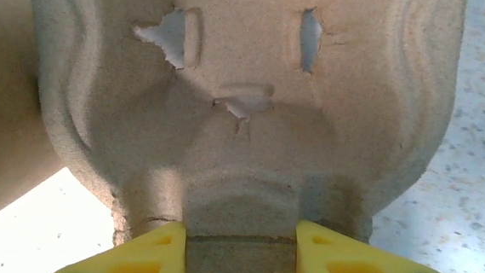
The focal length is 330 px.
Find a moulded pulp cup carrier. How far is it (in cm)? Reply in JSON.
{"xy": [253, 62], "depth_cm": 11.7}
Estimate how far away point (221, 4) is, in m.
0.114
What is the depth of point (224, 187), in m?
0.083
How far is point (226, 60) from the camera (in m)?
0.118
